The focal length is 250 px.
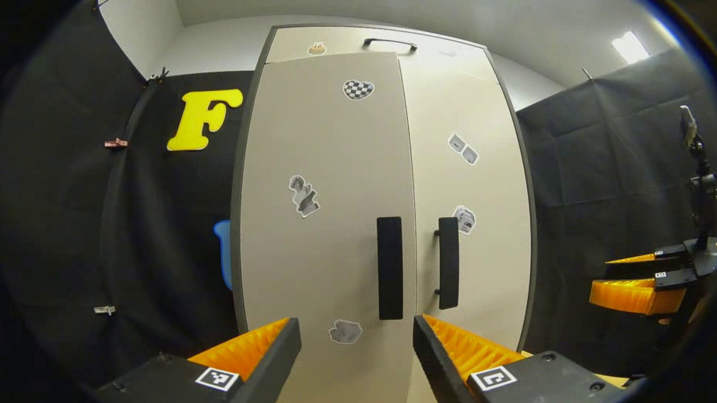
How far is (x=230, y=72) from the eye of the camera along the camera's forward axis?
0.847 meters

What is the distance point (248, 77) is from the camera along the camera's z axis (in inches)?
34.23

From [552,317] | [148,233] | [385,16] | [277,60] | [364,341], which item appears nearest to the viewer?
[364,341]

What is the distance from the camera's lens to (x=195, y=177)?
29.51 inches

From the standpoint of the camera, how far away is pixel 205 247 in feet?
2.443

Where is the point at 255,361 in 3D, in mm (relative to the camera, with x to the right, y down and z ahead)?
(-47, 84, 86)

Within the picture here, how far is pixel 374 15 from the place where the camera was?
115.5 cm

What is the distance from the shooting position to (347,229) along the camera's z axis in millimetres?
300

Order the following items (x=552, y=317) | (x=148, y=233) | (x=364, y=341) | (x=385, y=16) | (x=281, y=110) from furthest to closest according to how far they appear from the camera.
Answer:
(x=385, y=16)
(x=552, y=317)
(x=148, y=233)
(x=281, y=110)
(x=364, y=341)

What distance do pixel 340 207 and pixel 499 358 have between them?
9.97 inches

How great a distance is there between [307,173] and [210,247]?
0.668 metres

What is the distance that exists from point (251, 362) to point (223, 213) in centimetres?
81.5

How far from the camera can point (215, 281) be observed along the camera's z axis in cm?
74.0

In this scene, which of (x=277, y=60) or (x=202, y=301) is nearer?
(x=277, y=60)

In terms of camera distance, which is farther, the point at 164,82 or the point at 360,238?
the point at 164,82

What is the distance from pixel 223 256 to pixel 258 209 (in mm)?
599

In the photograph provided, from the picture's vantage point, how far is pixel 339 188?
309 millimetres

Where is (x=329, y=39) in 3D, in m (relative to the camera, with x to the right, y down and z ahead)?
(-0.060, -0.387, 0.417)

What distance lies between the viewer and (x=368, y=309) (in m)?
0.282

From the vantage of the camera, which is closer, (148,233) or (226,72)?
(148,233)

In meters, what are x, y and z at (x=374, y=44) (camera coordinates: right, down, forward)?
(0.035, -0.372, 0.424)

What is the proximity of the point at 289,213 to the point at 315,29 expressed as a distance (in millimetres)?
465

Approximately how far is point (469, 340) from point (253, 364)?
4.18 inches
